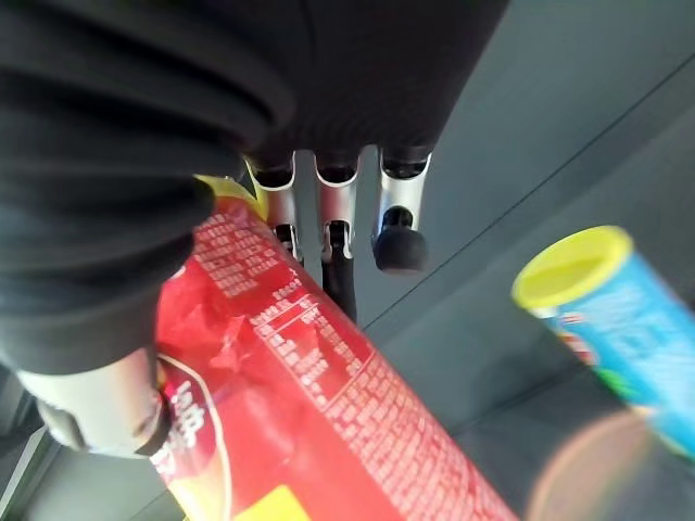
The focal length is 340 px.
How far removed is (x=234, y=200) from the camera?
11.6 cm

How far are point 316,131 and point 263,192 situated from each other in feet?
0.191

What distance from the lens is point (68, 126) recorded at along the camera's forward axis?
4.2 centimetres

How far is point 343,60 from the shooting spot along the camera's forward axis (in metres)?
0.059

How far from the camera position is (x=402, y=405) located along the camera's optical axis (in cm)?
9.9

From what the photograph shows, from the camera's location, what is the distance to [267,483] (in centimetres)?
7.8

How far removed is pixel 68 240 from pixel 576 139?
408 mm

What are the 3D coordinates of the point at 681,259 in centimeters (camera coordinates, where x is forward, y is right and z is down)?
(32.8, 33.9, -1.7)

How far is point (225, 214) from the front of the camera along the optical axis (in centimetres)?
10.8

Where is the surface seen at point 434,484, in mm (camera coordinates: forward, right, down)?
(89, 27, 54)

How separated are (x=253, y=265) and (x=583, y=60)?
37.2cm

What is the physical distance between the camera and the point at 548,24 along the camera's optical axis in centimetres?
30.2

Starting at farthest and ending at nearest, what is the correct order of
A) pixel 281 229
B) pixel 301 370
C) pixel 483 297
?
pixel 483 297 > pixel 281 229 > pixel 301 370

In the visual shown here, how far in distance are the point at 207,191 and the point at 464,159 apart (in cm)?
36.3

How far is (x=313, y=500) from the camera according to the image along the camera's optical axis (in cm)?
7.9

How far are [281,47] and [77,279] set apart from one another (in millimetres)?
48

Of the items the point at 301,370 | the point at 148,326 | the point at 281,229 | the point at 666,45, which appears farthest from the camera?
the point at 666,45

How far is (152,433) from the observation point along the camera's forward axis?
0.080m

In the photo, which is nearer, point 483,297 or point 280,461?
point 280,461

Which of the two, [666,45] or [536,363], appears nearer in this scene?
[666,45]

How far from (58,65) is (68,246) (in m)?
0.023

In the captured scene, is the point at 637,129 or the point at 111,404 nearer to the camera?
the point at 111,404

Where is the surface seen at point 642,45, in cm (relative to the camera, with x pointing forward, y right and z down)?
(28.5, 26.4, -19.7)
